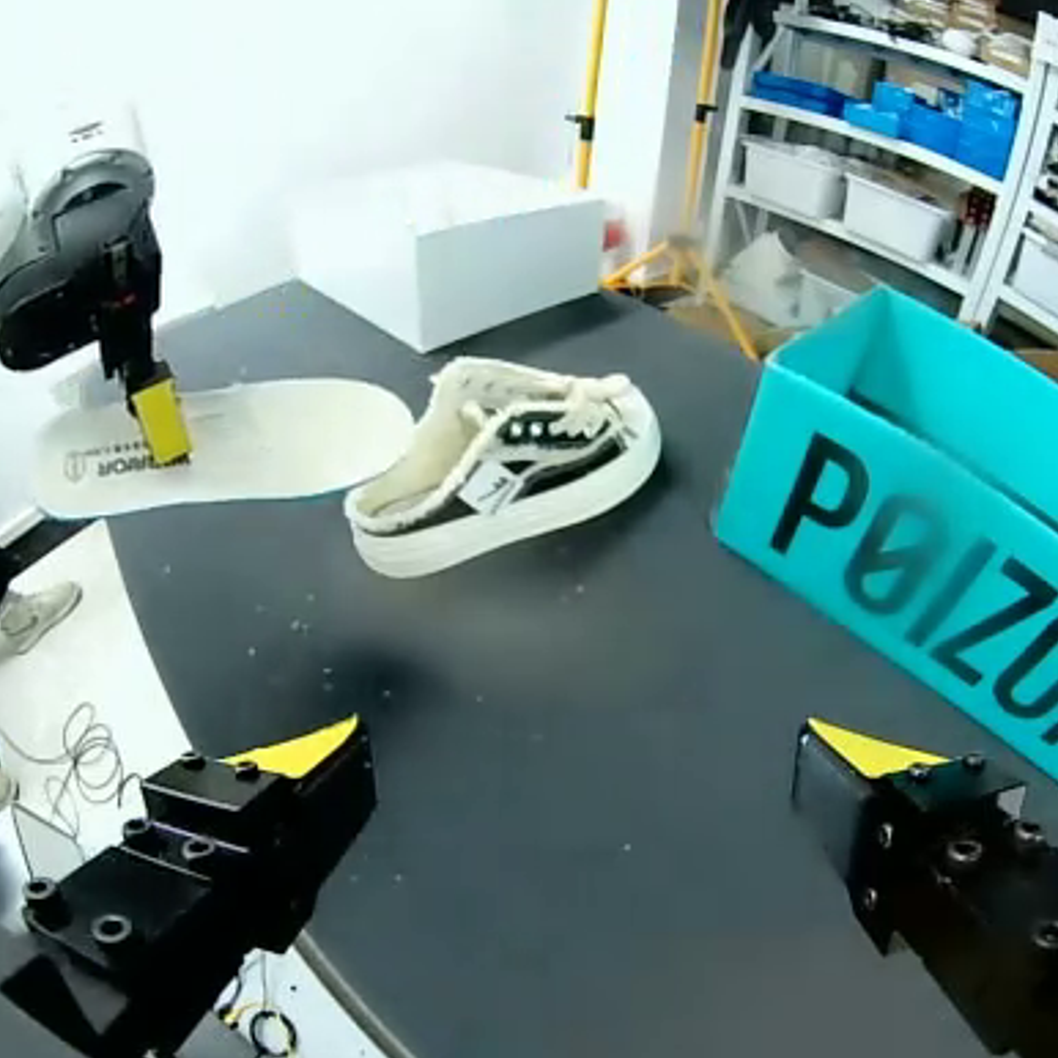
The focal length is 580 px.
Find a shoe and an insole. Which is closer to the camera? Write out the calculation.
Shoe: at (508, 461), depth ≈ 38.6 cm
Insole: at (245, 442), depth ≈ 26.7 cm
Compare the depths: 26.7 < 38.6
Closer to the camera: insole
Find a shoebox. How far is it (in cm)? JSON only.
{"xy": [971, 593], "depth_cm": 29.9}
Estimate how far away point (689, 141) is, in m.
1.968
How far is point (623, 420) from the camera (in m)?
0.446
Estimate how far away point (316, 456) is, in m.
0.290
